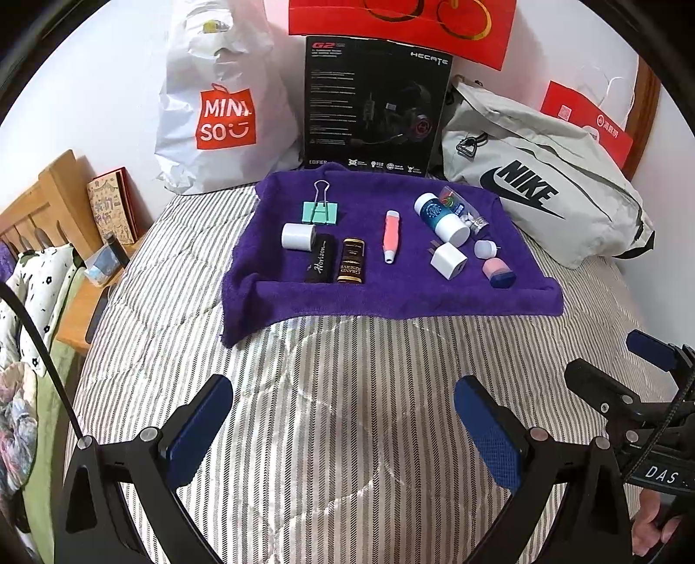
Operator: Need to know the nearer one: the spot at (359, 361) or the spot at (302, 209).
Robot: the spot at (359, 361)
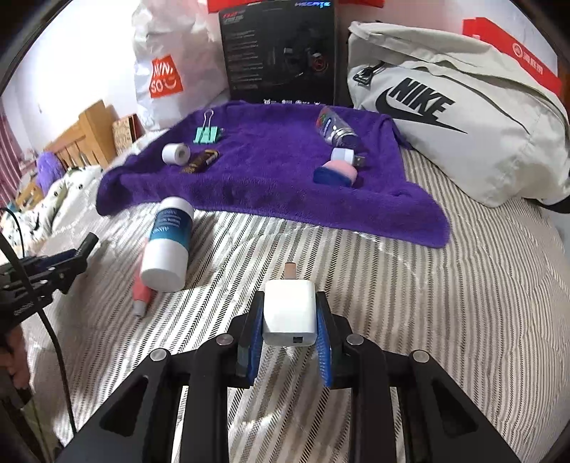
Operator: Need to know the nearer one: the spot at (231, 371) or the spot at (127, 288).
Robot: the spot at (231, 371)
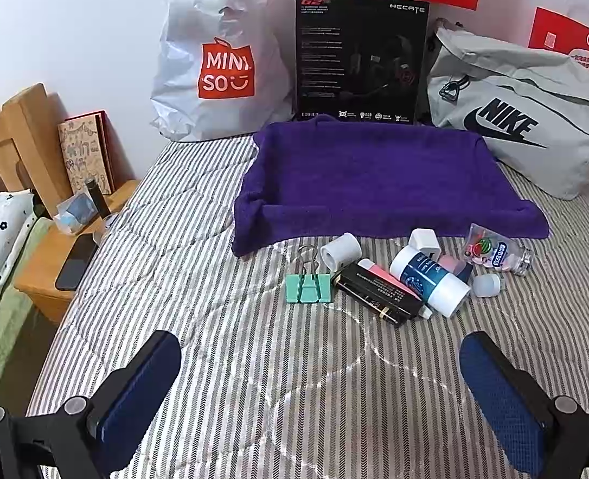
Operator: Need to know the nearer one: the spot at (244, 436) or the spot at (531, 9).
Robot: the spot at (244, 436)
